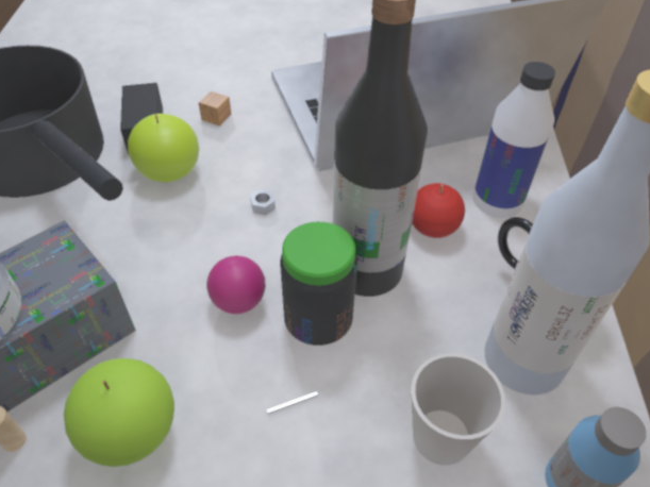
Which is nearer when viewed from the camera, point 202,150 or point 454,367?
point 454,367

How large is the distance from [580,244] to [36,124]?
54.3 centimetres

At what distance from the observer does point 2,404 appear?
514mm

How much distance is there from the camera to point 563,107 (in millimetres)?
1535

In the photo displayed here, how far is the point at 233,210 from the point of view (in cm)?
68.7

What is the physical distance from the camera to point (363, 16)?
976 millimetres

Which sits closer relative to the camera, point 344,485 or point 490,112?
point 344,485

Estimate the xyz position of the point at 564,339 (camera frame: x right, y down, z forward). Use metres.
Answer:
(0.187, 0.075, 0.469)

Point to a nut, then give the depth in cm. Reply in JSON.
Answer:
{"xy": [263, 206], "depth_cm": 67.2}

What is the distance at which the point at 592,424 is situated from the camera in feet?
1.411

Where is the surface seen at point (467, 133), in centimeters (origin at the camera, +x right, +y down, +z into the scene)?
(18.0, -13.9, 76.0)

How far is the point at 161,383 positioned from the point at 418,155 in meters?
0.276

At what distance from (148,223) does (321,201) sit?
0.645 ft

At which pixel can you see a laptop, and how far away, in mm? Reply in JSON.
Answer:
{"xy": [445, 66], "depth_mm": 641}

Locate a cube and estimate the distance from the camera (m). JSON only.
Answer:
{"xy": [215, 108], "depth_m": 0.765}

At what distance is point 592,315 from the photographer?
17.54 inches

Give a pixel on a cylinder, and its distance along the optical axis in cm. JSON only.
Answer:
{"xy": [5, 430], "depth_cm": 47.7}

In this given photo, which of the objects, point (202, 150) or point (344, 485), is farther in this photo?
point (202, 150)

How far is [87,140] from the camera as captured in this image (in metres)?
0.710

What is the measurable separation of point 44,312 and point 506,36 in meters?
0.522

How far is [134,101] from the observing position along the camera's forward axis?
753 mm
